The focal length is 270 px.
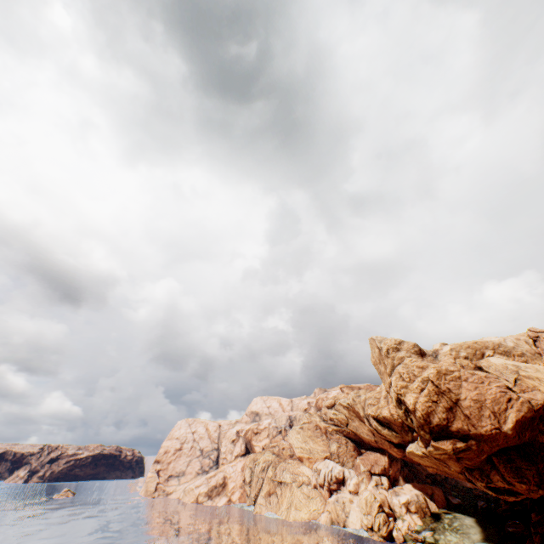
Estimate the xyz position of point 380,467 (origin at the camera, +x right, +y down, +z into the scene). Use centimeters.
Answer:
(3123, 5621, 7838)

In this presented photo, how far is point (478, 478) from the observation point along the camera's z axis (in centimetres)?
5366

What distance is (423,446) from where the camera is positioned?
66438mm

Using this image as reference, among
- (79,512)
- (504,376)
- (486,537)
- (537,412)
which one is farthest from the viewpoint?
(79,512)

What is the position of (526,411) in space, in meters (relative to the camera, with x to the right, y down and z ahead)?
(43.96, 24.14, 46.97)

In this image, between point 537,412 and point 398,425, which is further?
point 398,425

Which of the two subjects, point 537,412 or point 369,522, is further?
point 369,522

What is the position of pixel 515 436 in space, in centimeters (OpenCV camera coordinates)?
(4191, 2831, 4681)

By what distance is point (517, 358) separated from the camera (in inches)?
2394

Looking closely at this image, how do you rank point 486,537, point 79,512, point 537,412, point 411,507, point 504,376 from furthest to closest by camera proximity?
point 79,512 → point 411,507 → point 486,537 → point 504,376 → point 537,412

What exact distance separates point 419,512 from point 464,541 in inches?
394

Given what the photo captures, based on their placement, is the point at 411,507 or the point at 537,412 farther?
the point at 411,507

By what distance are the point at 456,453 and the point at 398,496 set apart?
33864 millimetres

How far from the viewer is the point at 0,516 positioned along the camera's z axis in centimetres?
7344

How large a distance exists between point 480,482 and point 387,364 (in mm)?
26235

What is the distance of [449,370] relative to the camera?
5441 centimetres

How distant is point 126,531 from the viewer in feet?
209

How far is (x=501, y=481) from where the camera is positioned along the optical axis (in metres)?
50.9

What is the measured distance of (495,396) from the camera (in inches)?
1929

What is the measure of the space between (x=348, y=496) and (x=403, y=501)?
1381 cm

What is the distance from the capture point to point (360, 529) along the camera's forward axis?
67.6m

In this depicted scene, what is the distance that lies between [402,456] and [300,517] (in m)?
34.0

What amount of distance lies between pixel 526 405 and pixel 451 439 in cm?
1389
